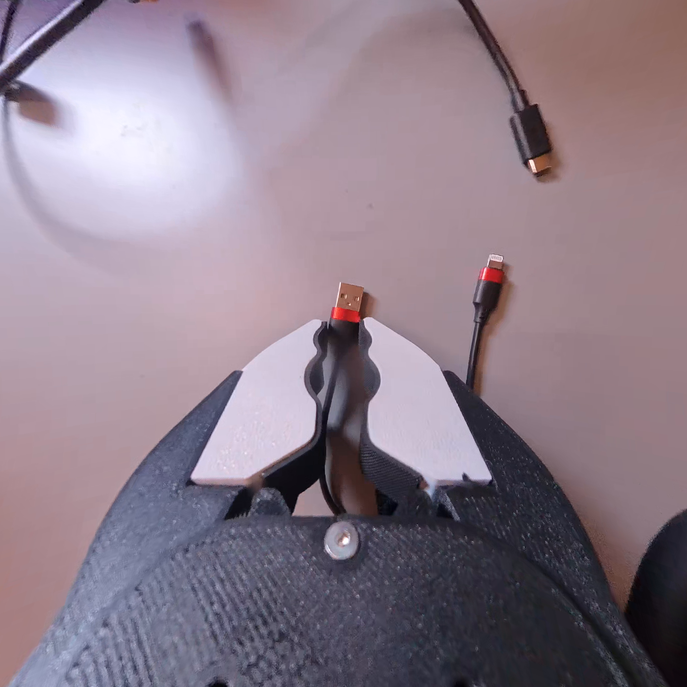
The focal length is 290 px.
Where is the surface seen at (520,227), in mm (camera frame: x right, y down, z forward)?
(85, -56, 139)

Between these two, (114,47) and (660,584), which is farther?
(114,47)

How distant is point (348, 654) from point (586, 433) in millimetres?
153

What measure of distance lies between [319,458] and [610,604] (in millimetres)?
58

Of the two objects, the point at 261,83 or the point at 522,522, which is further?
the point at 261,83

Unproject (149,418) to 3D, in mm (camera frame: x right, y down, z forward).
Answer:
(-107, 41, 159)

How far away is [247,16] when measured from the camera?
14.7 centimetres

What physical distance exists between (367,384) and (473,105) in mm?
145

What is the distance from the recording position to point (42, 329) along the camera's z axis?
0.163m

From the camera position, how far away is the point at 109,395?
0.527ft

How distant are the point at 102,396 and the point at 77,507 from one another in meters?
0.066

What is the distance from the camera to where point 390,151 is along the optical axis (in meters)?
0.143

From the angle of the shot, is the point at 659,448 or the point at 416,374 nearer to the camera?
the point at 416,374

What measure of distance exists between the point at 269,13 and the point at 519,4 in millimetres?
121

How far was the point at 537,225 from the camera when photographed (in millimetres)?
138

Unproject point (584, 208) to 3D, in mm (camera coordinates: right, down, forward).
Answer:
(114, -64, 136)

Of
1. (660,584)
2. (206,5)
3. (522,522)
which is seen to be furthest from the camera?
(206,5)

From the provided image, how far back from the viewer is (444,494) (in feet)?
0.202

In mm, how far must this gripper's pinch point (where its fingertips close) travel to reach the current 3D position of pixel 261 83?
131

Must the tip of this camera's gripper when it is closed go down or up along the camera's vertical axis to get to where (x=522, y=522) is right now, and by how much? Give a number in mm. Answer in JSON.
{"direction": "down", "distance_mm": 44}

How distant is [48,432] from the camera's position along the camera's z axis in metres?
0.165

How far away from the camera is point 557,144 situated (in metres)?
0.136

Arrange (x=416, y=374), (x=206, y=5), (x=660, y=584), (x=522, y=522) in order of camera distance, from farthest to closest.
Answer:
1. (x=206, y=5)
2. (x=660, y=584)
3. (x=416, y=374)
4. (x=522, y=522)

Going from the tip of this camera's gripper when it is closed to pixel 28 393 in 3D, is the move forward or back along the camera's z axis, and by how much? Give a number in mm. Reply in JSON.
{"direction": "forward", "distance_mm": 21}

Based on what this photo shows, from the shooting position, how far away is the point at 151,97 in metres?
0.153

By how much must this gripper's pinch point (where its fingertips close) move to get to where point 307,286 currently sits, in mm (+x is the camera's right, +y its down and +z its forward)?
(-18, -21, 5)

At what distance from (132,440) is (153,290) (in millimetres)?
84
